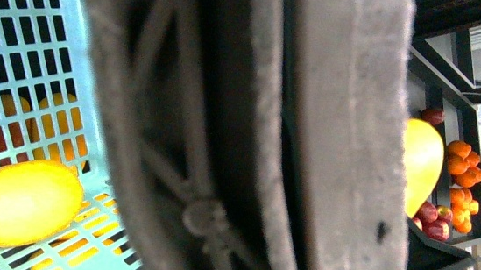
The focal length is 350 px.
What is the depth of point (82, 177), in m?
0.331
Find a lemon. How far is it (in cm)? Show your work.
Location: (19, 202)
Endpoints: (11, 164), (28, 244)
Span in pixels = √((28 − 11)² + (244 − 164)²) = 82 px
Real span ≈ 6.0 cm
Depth = focal length × real span / span in pixels = 350 × 6.0 / 82 = 25.6 cm
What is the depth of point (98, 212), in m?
0.316
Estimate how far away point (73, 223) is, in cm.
30.2
